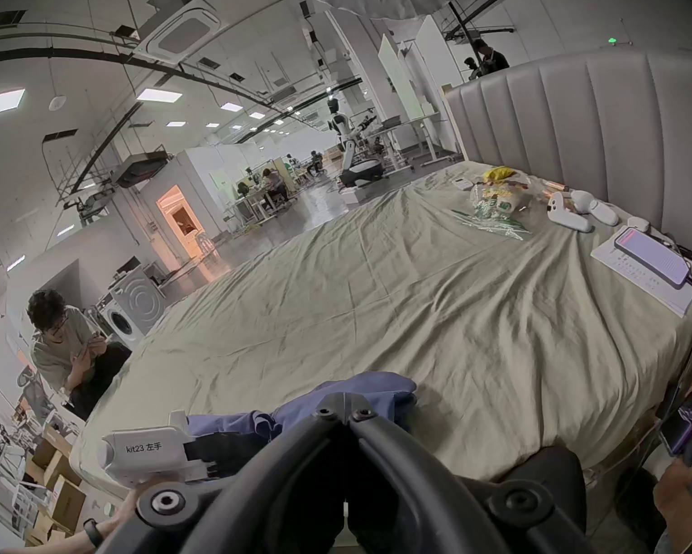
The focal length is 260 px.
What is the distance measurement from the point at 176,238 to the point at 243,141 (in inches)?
146.24

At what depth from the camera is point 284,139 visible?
7.11 m

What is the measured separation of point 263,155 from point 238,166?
86.9 cm

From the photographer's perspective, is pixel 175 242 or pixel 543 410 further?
pixel 175 242

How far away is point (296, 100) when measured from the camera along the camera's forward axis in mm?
6849

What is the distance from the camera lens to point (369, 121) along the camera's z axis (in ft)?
11.97

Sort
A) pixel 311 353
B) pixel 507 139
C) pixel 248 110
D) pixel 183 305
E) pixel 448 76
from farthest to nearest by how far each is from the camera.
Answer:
pixel 248 110
pixel 448 76
pixel 183 305
pixel 507 139
pixel 311 353

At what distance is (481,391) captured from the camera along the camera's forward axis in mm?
262

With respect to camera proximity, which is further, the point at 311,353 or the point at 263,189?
the point at 263,189

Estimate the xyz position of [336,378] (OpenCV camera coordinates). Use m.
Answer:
(-0.014, 0.161, 0.386)

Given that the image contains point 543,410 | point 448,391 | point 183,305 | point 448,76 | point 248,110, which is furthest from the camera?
point 248,110

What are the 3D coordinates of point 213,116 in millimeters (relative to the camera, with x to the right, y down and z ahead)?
(-4149, -5107, 6417)

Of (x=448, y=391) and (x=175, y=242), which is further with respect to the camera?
(x=175, y=242)

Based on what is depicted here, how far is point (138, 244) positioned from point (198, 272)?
3741mm

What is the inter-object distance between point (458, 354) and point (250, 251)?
4.18 meters

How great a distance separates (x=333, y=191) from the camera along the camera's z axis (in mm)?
5005

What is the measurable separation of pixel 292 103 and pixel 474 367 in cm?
886.7

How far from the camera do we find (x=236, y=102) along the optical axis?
20.314 feet

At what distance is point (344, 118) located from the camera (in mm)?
3622

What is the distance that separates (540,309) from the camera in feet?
1.00

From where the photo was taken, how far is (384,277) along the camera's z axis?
1.877 feet

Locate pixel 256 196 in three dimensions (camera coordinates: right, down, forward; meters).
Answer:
(-2.220, -2.015, 5.949)

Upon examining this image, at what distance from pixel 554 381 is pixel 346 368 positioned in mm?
304
